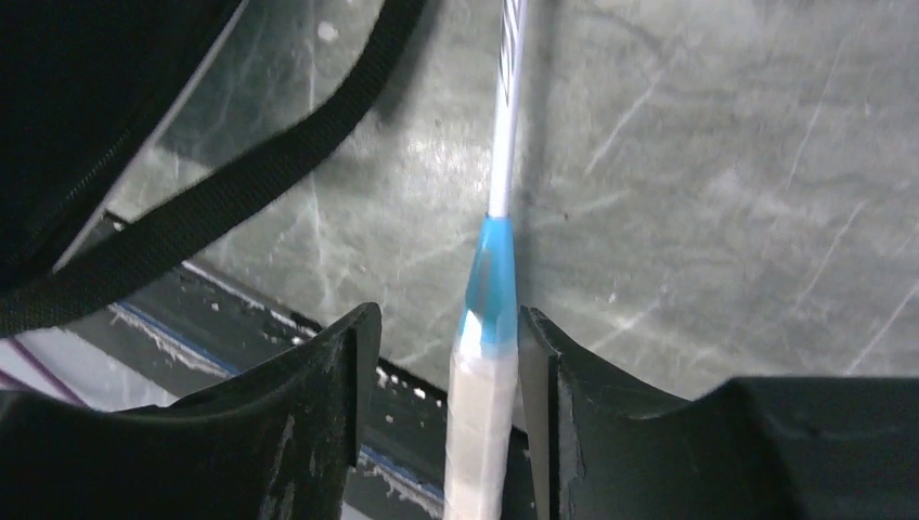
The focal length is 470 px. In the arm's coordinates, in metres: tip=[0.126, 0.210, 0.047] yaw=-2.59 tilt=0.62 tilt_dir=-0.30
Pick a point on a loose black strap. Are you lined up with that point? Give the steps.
Loose black strap: at (271, 184)
Where the gripper would land if it went straight down: (474, 290)
Offset right in the picture ≈ -0.062 m
Offset up in the picture ≈ 0.037 m
Picture right, in the arm's axes = (cos(yaw), sin(yaw)) = (cos(-2.59), sin(-2.59)) = (-0.852, -0.524)
Picture up, in the arm's axes = (-sin(yaw), cos(yaw)) = (0.524, -0.852)
Move = offset right × picture right + offset up × picture up = -0.062 × (-0.852, -0.524) + 0.037 × (0.524, -0.852) = (0.072, 0.001) m
Goal = tip + move = (0.126, 0.210) + (0.072, 0.001) = (0.198, 0.211) m
Length of the move = √(0.072² + 0.001²) = 0.072 m
Lined up (within 0.02 m)? 0.072 ≥ 0.02, so no
